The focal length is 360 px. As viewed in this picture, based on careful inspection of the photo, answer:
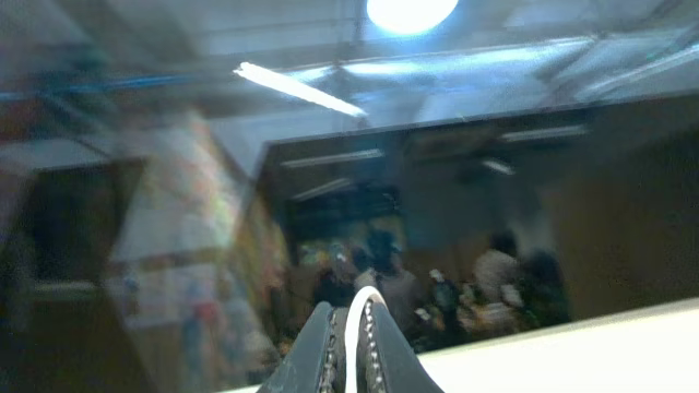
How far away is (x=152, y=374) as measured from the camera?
649 mm

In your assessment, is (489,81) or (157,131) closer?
(157,131)

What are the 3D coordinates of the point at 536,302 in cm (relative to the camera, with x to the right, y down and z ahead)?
(37.2, 21.3, 70.9)

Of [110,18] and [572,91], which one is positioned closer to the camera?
[110,18]

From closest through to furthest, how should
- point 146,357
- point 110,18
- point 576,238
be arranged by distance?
point 146,357
point 576,238
point 110,18

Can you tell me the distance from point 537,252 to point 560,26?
2.503m

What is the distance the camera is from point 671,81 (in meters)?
2.591

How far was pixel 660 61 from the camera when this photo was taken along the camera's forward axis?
2.610m

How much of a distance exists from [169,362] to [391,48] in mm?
2282

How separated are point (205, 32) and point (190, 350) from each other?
6.753 ft

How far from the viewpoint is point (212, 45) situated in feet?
7.263

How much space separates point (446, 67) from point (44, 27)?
246.9 cm

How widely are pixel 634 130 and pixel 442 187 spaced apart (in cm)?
47.1

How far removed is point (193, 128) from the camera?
2.162 metres

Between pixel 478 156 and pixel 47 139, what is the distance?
2449mm

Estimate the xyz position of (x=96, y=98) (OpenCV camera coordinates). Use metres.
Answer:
(-1.552, -0.597, 2.136)

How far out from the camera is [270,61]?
228.8 cm

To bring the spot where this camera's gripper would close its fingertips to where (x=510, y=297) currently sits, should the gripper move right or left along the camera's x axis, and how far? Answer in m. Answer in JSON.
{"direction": "right", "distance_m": 0.321}

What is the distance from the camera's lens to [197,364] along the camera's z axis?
66.4 cm

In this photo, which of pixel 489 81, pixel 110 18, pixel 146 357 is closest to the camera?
pixel 146 357

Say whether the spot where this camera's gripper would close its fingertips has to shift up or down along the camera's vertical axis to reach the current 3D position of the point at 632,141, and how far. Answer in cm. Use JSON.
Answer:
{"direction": "up", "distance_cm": 16.0}

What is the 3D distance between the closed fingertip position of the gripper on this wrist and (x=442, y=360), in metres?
0.601

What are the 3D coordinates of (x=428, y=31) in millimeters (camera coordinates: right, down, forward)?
(533, -1153, 2457)

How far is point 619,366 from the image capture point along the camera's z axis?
59.5cm

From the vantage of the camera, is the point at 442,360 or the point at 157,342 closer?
the point at 442,360

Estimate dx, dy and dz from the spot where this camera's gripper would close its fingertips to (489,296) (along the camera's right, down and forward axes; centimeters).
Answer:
(27.9, 16.7, 61.7)

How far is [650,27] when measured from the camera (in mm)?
2597
